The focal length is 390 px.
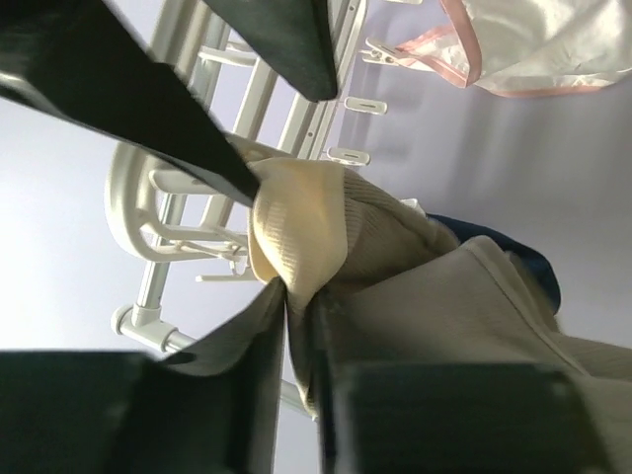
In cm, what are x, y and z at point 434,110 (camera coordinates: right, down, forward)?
(15.7, -16.8, 50.0)

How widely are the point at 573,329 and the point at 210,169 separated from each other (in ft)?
1.696

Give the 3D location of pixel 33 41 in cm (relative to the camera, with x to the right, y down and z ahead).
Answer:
(-4.5, -3.2, 6.1)

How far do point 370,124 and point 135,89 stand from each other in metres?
0.485

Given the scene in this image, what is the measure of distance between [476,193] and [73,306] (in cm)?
65.3

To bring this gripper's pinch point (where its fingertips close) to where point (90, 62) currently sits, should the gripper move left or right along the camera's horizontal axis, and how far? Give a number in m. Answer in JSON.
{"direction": "left", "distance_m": 0.032}

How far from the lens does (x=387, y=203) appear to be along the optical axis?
0.149 meters

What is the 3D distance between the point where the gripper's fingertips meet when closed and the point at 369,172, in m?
0.405

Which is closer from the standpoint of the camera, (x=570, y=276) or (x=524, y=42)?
(x=524, y=42)

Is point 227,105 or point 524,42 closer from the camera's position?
point 524,42

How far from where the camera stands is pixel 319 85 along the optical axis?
0.143 meters

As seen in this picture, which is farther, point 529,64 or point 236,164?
point 529,64

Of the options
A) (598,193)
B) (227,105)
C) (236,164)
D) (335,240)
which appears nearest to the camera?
(236,164)

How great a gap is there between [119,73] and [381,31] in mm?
521

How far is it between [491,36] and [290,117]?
238mm

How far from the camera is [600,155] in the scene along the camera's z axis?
0.450 m

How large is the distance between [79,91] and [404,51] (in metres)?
0.511

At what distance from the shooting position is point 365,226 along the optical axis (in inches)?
5.71

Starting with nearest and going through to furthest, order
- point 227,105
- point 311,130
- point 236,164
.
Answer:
1. point 236,164
2. point 311,130
3. point 227,105

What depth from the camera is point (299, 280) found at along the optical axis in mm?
125

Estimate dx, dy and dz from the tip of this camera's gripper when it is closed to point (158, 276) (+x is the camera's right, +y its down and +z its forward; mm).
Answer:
(-142, 17, 216)

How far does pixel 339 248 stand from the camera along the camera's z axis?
0.131m

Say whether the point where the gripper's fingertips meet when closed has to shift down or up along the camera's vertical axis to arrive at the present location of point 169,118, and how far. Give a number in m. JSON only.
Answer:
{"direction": "up", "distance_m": 0.043}

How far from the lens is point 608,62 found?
0.390 m

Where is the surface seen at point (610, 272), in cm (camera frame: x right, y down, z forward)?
(35.0, 3.8, 45.1)

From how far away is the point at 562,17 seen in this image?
36.1cm

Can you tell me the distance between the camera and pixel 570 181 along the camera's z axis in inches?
18.11
